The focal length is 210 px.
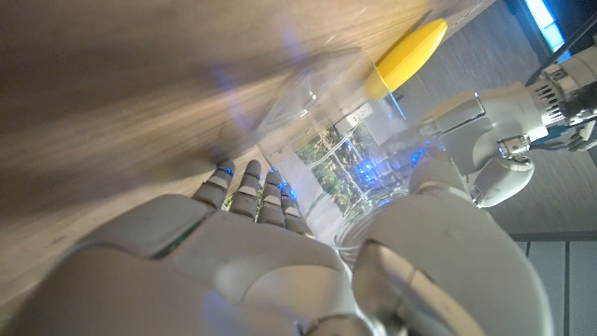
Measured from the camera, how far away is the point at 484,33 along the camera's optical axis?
5.563 ft

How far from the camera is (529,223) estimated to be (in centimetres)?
222.7

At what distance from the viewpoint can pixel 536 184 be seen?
6.641 ft

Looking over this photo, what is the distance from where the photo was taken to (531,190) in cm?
207.3

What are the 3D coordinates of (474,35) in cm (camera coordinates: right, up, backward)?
(143.1, 108.1, -173.7)

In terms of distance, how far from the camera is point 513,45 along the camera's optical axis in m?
1.64

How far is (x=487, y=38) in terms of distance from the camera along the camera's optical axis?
1701mm

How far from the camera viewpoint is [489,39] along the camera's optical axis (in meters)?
1.70

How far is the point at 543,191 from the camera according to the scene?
201.8 cm

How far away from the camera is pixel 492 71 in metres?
1.77
